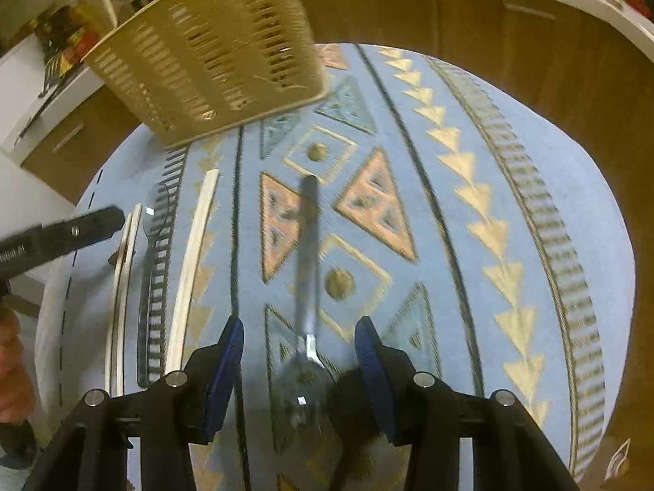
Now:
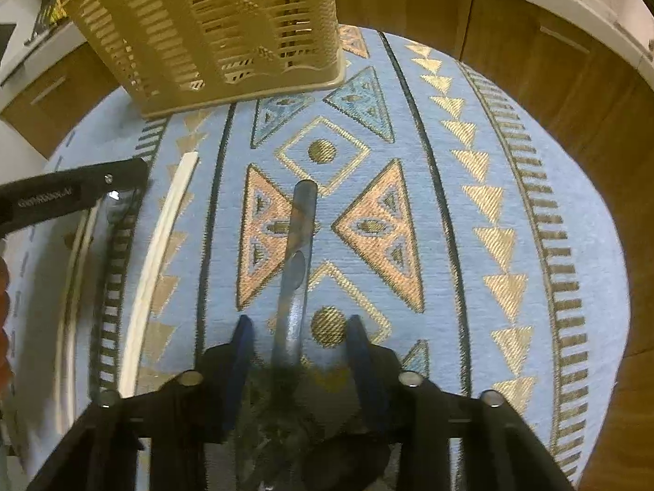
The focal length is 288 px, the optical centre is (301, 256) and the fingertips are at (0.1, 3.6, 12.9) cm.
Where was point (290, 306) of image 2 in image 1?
[305, 274]
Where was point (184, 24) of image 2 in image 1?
[189, 65]
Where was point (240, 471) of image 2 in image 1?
[274, 424]
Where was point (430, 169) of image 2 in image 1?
[409, 149]
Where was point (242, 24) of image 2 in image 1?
[236, 60]
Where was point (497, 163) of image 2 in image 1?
[468, 134]
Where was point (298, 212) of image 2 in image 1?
[305, 201]
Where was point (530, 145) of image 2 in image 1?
[498, 113]
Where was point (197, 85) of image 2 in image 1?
[209, 115]
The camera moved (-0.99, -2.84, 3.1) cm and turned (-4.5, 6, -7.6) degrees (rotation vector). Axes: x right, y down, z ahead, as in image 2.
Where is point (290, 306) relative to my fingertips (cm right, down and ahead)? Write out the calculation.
In image 1: (305, 274)
Lens distortion: small
With the camera's turn undone = (305, 274) rotated by (4.5, -6, 7.6) degrees = (274, 250)
Parallax in y = 250 − 306 = -56 px
Pixels from centre = 250 − 256 = -6 px
Depth = (focal length × move down − pixels from centre × move ahead) ÷ parallax = (288 × (-2.84) − (-6) × 3.1) ÷ (-56) = (-817.92 − (-18.6)) ÷ (-56) = -799.32 ÷ (-56) = 14.3 cm
Right of the camera = (x − centre x) × depth ÷ focal length = (290 − 301) × 14.3 ÷ 288 = -0.5 cm
Down from the camera = (y − centre y) × depth ÷ focal length = (306 − 256) × 14.3 ÷ 288 = 2.5 cm
From the fingertips = (right, down, depth) − fingertips = (-0.5, 2.5, 14.3) − (0.1, 3.6, 12.9) = (-0.6, -1.1, 1.4) cm
Would closing now pinch that exact spot? no
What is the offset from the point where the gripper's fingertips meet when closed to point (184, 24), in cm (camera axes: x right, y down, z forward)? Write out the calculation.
In image 1: (189, 65)
Lens distortion: too large to triangulate
Estimated depth ≈ 12.8 cm
Right of the camera ≈ -7.6 cm
Down from the camera ≈ -15.0 cm
From the fingertips = (right, down, depth) − fingertips = (-7.6, -15.0, 12.8) − (0.1, 3.6, 12.9) = (-7.7, -18.6, -0.1) cm
Would closing now pinch that exact spot? no
